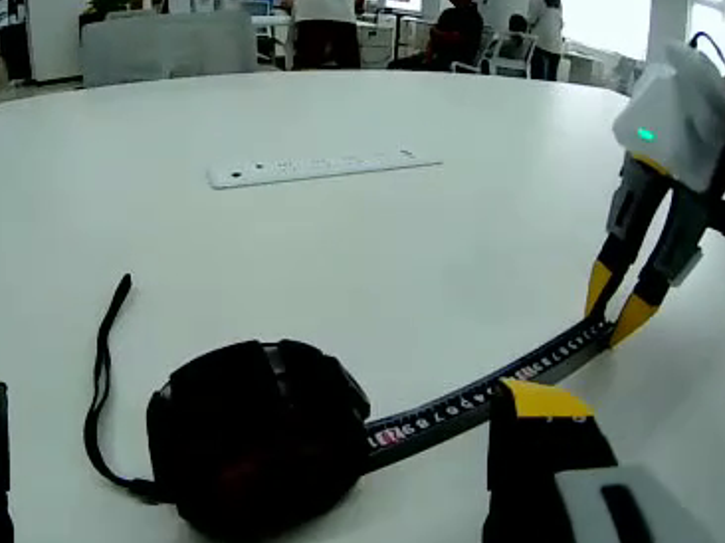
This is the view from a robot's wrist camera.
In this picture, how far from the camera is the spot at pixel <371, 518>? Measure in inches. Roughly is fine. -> 7 inches
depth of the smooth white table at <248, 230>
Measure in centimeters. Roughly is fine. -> 35 centimeters
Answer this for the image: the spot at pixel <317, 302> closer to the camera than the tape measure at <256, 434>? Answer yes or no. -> No
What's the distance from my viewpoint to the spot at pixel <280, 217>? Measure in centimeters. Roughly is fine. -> 38 centimeters
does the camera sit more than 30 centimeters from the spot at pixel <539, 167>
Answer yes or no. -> Yes
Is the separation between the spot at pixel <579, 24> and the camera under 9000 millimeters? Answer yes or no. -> Yes
